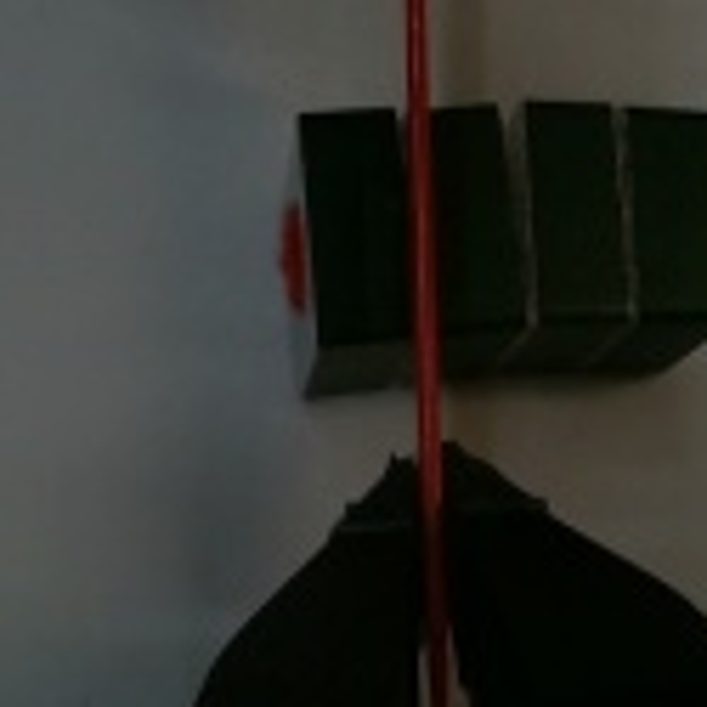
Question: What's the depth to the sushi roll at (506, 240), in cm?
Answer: The camera is 15.8 cm from the sushi roll at (506, 240).

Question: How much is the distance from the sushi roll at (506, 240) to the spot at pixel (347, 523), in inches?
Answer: Approximately 2.4 in.

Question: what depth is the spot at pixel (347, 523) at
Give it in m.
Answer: Somewhere near 0.112 m.

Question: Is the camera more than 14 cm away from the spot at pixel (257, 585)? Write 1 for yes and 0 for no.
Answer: 1

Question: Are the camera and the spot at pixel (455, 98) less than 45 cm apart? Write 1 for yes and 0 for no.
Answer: 1

